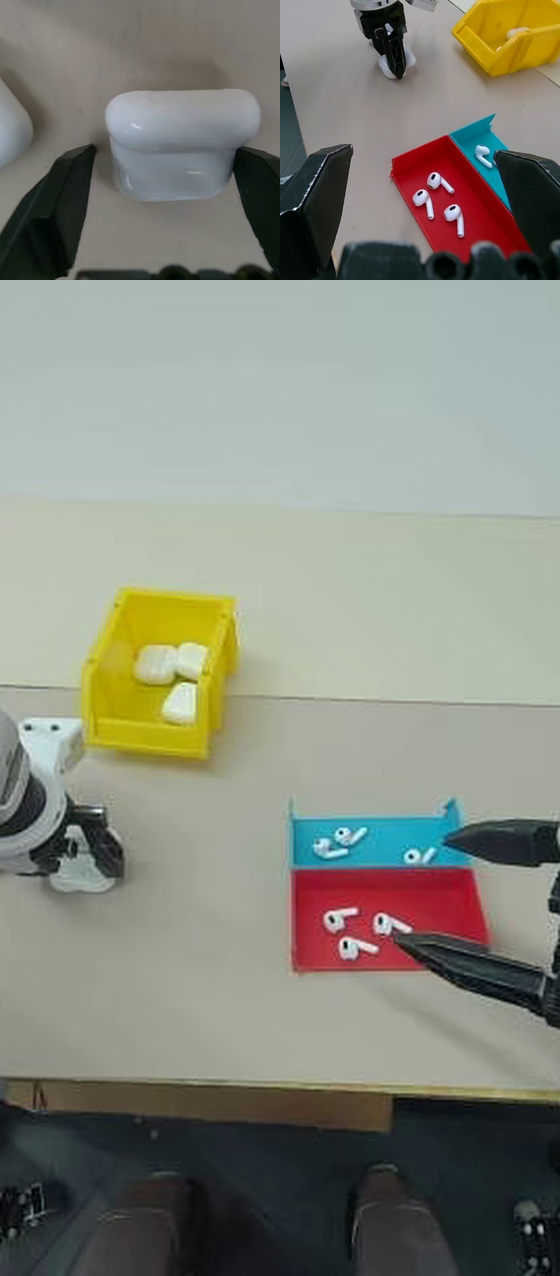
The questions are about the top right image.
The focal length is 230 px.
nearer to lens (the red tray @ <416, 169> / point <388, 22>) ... the red tray @ <416, 169>
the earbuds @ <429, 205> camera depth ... 9.3 inches
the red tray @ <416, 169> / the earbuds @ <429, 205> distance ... 1.8 inches
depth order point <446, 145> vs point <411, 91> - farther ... point <411, 91>
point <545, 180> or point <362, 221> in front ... point <545, 180>
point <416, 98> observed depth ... 13.3 inches
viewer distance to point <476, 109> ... 12.9 inches
